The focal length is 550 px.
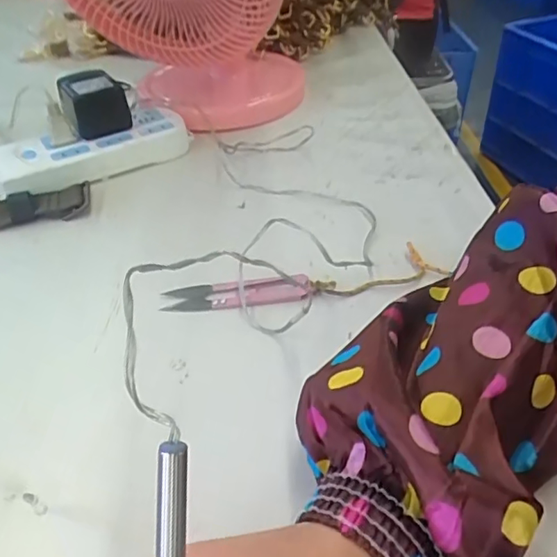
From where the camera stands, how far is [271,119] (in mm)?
590

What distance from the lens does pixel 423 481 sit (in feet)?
0.661

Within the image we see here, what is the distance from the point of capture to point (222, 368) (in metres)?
0.340

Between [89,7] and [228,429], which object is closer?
[228,429]

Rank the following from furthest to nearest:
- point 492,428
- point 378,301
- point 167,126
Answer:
point 167,126
point 378,301
point 492,428

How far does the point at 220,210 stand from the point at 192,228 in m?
0.030

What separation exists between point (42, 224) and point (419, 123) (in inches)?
14.52

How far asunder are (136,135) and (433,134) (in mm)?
288

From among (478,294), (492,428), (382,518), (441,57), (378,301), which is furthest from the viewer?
(441,57)

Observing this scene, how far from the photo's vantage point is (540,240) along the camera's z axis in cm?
28.1

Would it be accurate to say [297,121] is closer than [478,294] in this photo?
No

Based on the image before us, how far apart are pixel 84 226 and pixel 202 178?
11.1cm

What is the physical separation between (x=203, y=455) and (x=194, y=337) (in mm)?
80

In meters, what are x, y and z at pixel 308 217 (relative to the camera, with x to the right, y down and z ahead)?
(0.025, -0.051, 0.461)

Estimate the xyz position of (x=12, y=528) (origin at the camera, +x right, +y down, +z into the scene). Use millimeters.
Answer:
(-129, 121, 267)

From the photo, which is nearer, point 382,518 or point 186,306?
point 382,518

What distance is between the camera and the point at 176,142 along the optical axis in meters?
0.540

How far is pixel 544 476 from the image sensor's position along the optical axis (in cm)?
25.8

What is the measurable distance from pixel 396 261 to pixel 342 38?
1.720ft

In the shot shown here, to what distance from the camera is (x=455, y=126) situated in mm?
1441

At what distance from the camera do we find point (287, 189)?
1.611ft

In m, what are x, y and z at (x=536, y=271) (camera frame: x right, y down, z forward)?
(0.132, -0.004, 0.281)

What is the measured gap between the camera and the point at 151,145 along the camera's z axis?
521 millimetres
